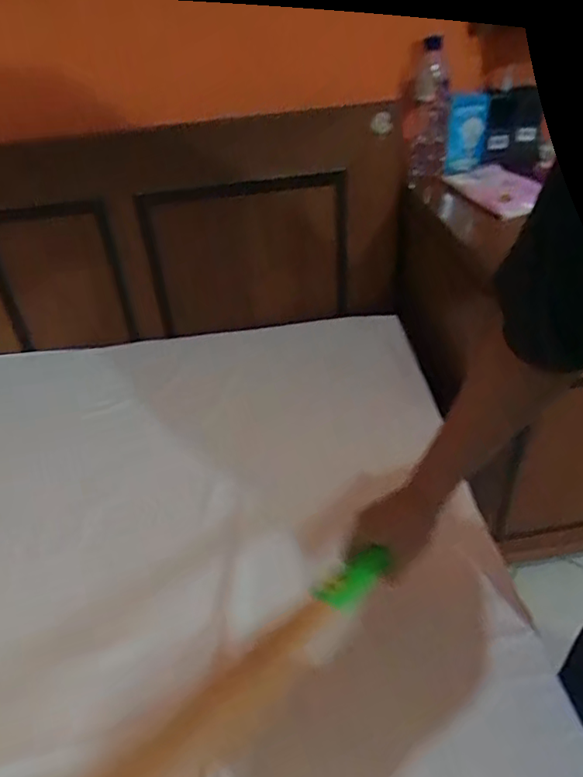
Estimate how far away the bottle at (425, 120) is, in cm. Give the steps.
Edge pixels: (431, 35), (415, 186)
True size ≈ 28.0 cm
Size in the image = sqrt((431 - 415)^2 + (186 - 35)^2) = 152 px
Focal length ≈ 570 px
Depth = focal length * true size / size in the image = 570 * 28.0 / 152 = 105.0 cm
